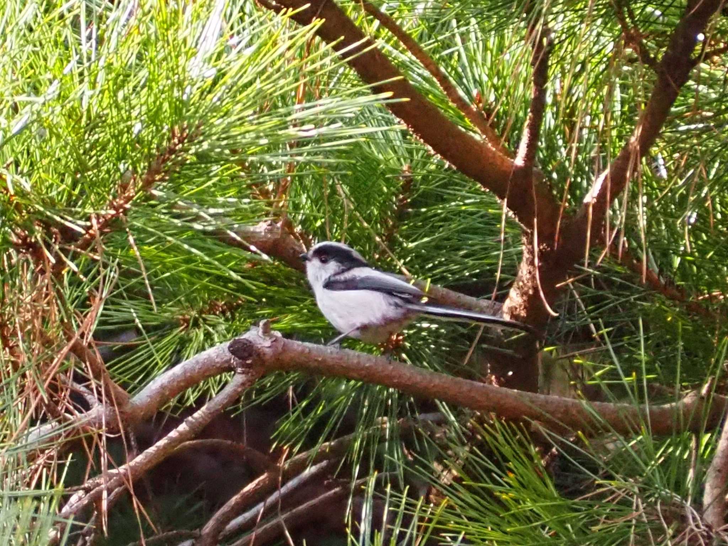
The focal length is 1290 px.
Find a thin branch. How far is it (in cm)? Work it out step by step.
Pixel: (293, 247)
Endpoints: (227, 232), (500, 311)
Size in pixels = √((500 − 227)² + (311 − 232)²) = 284 px
Physical size ≈ 16.5 cm
Distance from the camera = focal length × physical size / size in pixels = 1290 × 16.5 / 284 = 74.9 cm
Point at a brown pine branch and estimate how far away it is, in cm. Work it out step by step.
Pixel: (140, 399)
Endpoints: (28, 447), (231, 357)
Size in pixels = √((231 − 28)² + (447 − 357)²) = 222 px
Physical size ≈ 11.0 cm
Distance from the camera = focal length × physical size / size in pixels = 1290 × 11.0 / 222 = 63.9 cm
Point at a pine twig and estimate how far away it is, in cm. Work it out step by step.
Pixel: (537, 95)
Endpoints: (527, 168), (544, 25)
Size in pixels = √((544 − 527)² + (168 − 25)²) = 144 px
Physical size ≈ 7.2 cm
Distance from the camera = focal length × physical size / size in pixels = 1290 × 7.2 / 144 = 64.5 cm
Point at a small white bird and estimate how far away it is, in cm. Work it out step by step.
Pixel: (373, 298)
Endpoints: (307, 276), (536, 335)
Size in pixels = √((536 − 307)² + (335 − 276)²) = 236 px
Physical size ≈ 15.1 cm
Distance from the camera = focal length × physical size / size in pixels = 1290 × 15.1 / 236 = 82.5 cm
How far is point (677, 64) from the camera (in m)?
0.599
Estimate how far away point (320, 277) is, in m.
0.785
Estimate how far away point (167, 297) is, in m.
0.808
